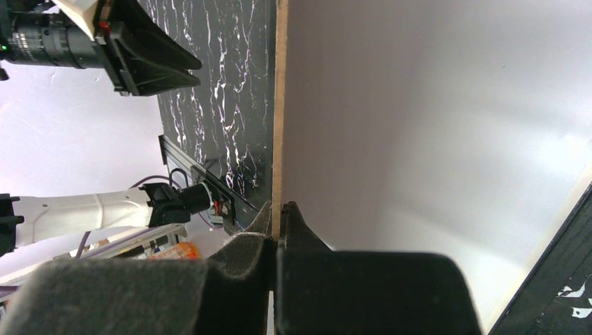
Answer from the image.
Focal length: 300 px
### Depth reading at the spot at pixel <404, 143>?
10.9 inches

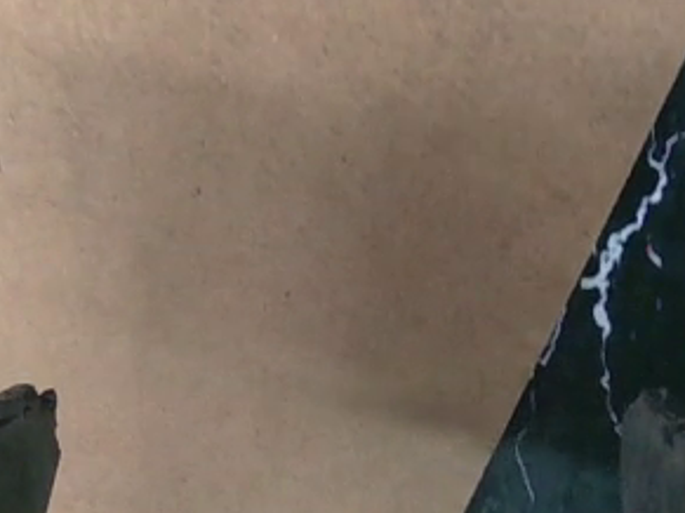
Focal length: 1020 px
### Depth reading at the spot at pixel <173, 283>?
6.9 inches

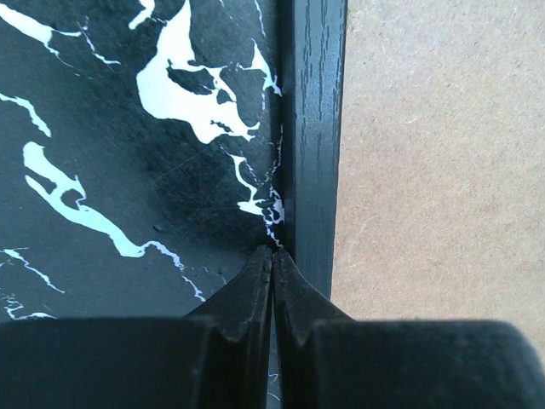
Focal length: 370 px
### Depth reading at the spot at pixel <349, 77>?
4.7 inches

